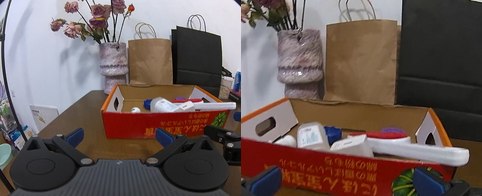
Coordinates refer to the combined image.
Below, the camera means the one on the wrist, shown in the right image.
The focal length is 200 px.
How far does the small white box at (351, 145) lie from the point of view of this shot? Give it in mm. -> 249 mm
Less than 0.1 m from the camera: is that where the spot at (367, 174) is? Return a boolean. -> false
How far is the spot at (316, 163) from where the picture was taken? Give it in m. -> 0.219 m
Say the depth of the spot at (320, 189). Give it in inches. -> 9.1 in
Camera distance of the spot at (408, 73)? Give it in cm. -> 44.4 cm
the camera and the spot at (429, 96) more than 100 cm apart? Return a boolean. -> false
